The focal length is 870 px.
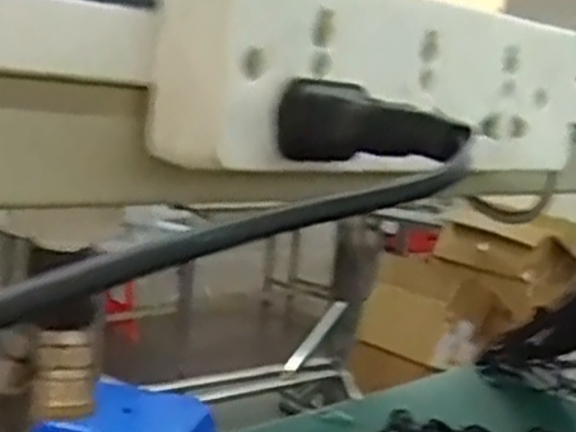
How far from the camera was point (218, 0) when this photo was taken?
0.20 m

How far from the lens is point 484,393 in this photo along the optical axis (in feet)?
4.93

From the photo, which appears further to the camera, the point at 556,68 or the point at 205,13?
the point at 556,68

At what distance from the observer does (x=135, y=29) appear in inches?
8.32

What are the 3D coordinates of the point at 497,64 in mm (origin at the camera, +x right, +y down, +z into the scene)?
(68, -49, 282)

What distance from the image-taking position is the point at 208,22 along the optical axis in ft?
0.66

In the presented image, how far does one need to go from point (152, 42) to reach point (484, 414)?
138.1cm

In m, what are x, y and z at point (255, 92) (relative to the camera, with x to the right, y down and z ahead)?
(-0.008, -0.029, 0.205)

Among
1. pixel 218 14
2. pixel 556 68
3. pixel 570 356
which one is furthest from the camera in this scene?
pixel 570 356

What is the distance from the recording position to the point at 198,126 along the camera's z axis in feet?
0.67

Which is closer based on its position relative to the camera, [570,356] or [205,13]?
[205,13]

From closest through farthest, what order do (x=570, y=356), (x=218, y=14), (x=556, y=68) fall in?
1. (x=218, y=14)
2. (x=556, y=68)
3. (x=570, y=356)

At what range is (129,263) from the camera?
5.34 inches

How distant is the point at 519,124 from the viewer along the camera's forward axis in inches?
11.49

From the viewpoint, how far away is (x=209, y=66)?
0.20 m

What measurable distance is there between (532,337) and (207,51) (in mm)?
1505

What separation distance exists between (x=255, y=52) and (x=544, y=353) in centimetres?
152.3

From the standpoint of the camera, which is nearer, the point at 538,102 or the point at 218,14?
the point at 218,14

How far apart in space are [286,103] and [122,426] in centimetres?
161.4

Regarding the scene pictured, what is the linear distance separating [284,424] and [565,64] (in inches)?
41.26

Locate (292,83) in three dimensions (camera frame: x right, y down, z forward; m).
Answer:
(0.001, -0.033, 0.212)

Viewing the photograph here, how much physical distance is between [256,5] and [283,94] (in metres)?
0.02

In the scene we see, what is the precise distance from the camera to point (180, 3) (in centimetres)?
20.8
